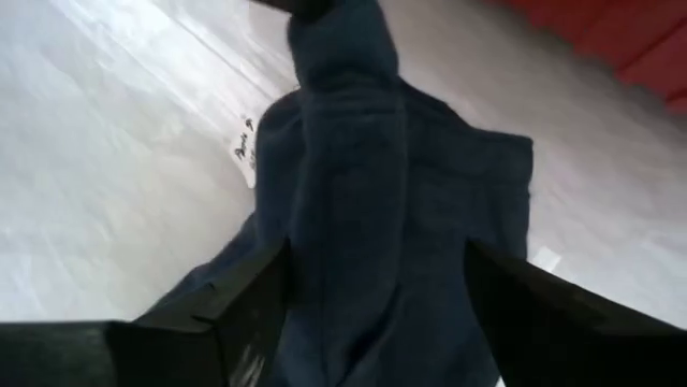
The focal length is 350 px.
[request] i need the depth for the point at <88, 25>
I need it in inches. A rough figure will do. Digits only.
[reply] 11
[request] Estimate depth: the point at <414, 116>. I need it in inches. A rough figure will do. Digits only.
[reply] 9
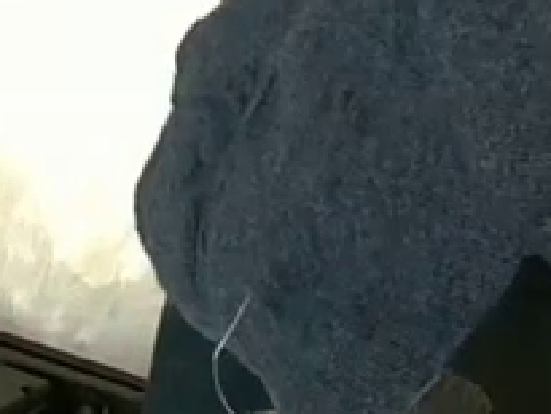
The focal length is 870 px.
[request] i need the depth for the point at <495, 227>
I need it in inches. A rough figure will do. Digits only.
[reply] 4
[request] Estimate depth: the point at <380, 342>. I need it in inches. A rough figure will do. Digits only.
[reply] 5
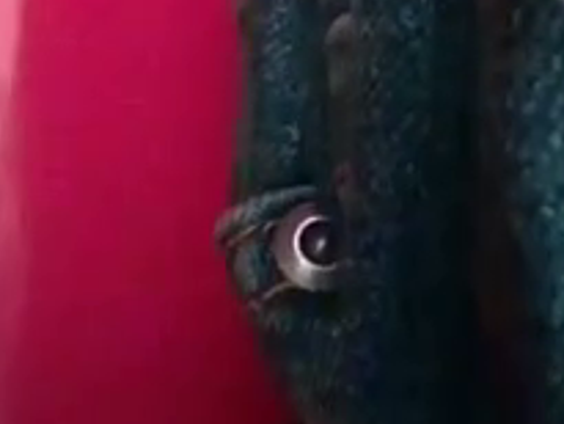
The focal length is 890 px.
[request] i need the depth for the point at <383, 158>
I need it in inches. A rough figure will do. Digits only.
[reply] 3
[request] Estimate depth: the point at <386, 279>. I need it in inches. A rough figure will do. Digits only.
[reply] 3
